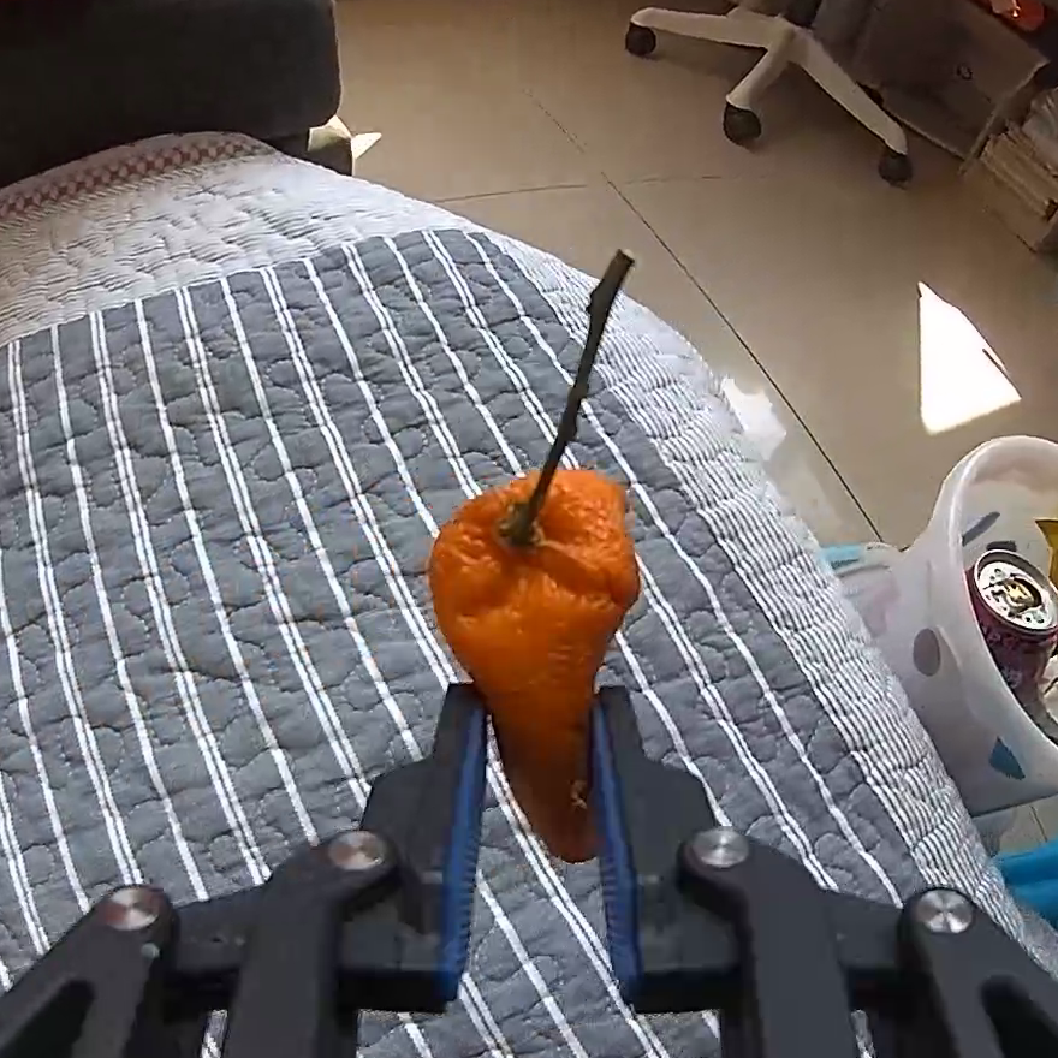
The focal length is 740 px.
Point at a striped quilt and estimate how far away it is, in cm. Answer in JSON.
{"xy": [88, 551], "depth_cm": 24.9}
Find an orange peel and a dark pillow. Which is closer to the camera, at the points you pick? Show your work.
Orange peel: at (535, 599), depth ≈ 10.9 cm
Dark pillow: at (4, 118), depth ≈ 30.0 cm
Depths: 10.9 < 30.0
Closer to the camera: orange peel
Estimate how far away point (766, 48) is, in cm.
109.7
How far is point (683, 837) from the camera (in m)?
0.080
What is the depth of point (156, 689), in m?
0.230
